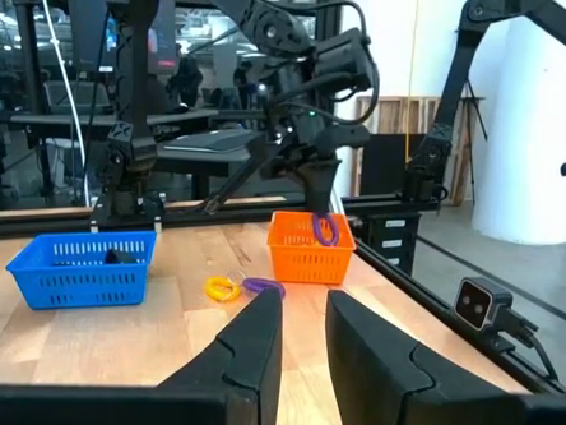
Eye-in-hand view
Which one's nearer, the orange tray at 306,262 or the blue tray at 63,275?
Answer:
the blue tray
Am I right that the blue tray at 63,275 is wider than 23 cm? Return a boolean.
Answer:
false
